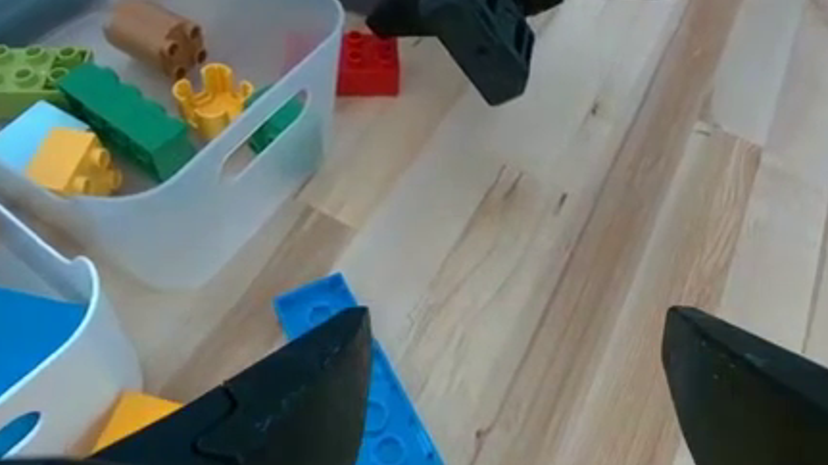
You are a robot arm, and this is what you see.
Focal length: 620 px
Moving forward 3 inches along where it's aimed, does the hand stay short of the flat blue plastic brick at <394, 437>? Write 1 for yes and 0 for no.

1

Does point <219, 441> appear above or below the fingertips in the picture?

below

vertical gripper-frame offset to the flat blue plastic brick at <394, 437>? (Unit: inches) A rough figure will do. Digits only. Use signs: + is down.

4

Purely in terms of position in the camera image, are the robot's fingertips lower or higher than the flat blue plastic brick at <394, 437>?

higher

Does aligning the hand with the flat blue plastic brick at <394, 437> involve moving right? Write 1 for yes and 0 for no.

0

